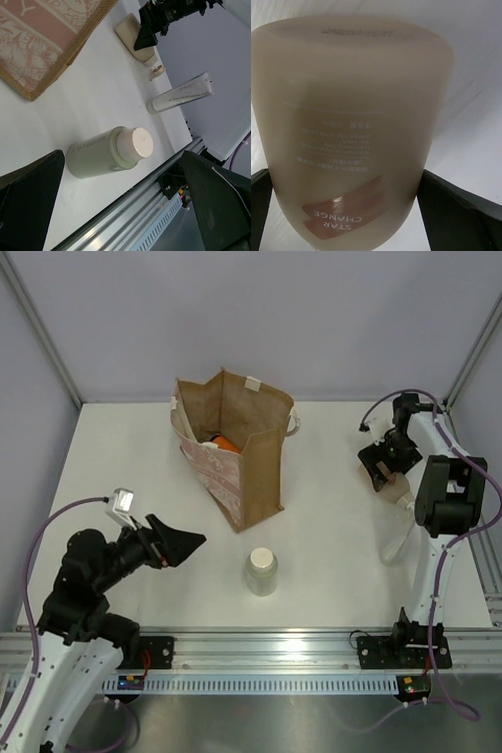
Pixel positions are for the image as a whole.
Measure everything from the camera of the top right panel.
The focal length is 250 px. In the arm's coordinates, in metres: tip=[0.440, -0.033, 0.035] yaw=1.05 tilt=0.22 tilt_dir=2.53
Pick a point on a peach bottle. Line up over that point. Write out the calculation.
Peach bottle: pixel (346, 112)
Spot straight below the gripper: (343, 173)
Error right in the picture ≈ 0.002 m
Error up in the picture ≈ 0.062 m
Picture right, in the arm's axes = (cos(yaw), sin(yaw)) = (cos(1.05), sin(1.05)) = (0.498, 0.867)
Picture up, in the arm's axes = (-sin(yaw), cos(yaw)) = (-0.867, 0.498)
Move = error right × picture right + error up × picture up = 0.002 × (0.498, 0.867) + 0.062 × (-0.867, 0.498) = (-0.053, 0.033) m
New position = tip + move = (0.440, -0.033) + (-0.053, 0.033) = (0.387, 0.000) m
Length of the move = √((-0.053)² + 0.033²) = 0.062 m
Lined up before moving (within 0.02 m)? 0.062 ≥ 0.02, so no
